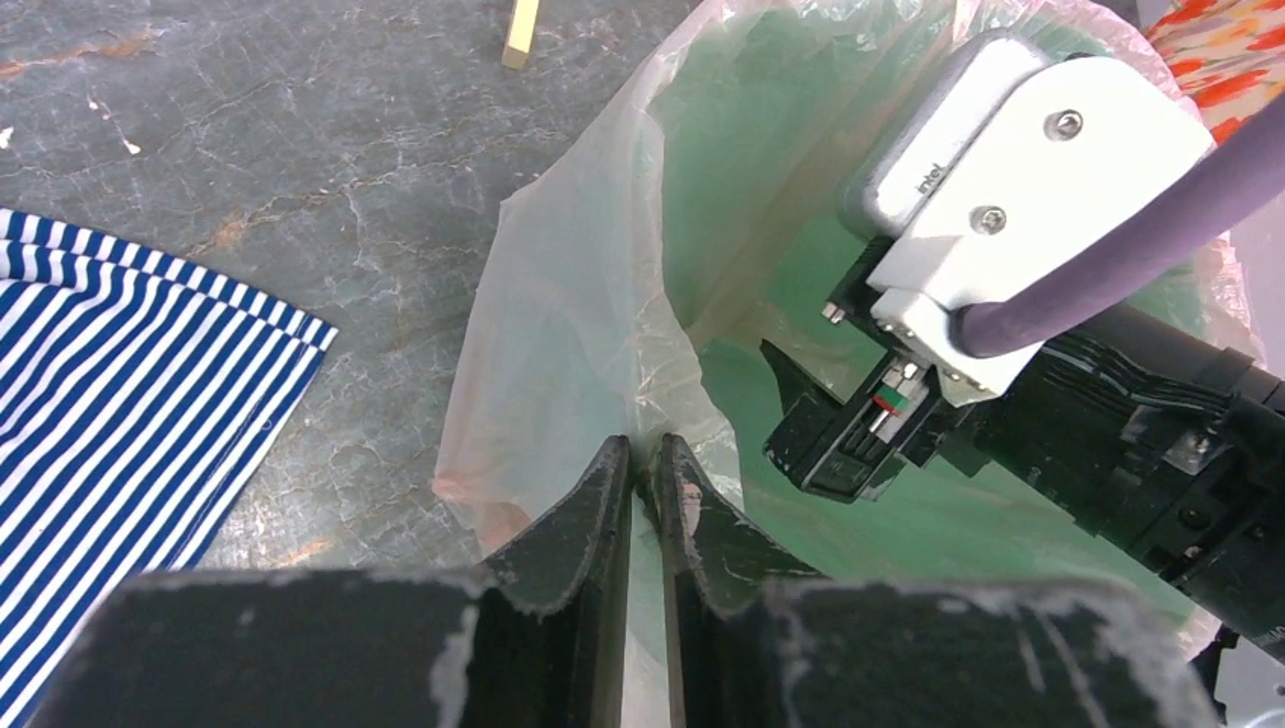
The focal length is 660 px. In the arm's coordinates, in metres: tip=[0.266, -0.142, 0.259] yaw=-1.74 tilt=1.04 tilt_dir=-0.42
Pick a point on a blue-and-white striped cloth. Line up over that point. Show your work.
Blue-and-white striped cloth: pixel (158, 360)
Spot straight below the gripper: (480, 441)
Error right in the image ≈ -0.155 m
Error up in the image ≈ 0.039 m
Image right, in the arm's axes = (cos(yaw), sin(yaw)) = (cos(-1.74), sin(-1.74)) = (-0.168, -0.986)
Image up, in the arm's axes = (-sin(yaw), cos(yaw)) = (0.986, -0.168)
Move = error right * image right + error up * image up = -0.155 * (-0.168, -0.986) + 0.039 * (0.986, -0.168) = (0.064, 0.146) m
Goal = tip + move = (0.266, -0.142) + (0.064, 0.146) = (0.330, 0.004) m
Distance to move = sqrt(0.064^2 + 0.146^2) = 0.159 m
Lined up to begin with (within 0.02 m)? 0.159 >= 0.02, so no
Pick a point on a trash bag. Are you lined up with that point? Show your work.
Trash bag: pixel (734, 249)
Spot straight below the gripper: (480, 441)
Error right in the image ≈ 0.076 m
Error up in the image ≈ 0.078 m
Image right, in the arm's axes = (cos(yaw), sin(yaw)) = (cos(-1.74), sin(-1.74)) = (-0.168, -0.986)
Image up, in the arm's axes = (-sin(yaw), cos(yaw)) = (0.986, -0.168)
Move = error right * image right + error up * image up = 0.076 * (-0.168, -0.986) + 0.078 * (0.986, -0.168) = (0.064, -0.088) m
Goal = tip + move = (0.266, -0.142) + (0.064, -0.088) = (0.330, -0.230) m
Distance to move = sqrt(0.064^2 + (-0.088)^2) = 0.109 m
Lined up (within 0.02 m)? 0.109 >= 0.02, so no
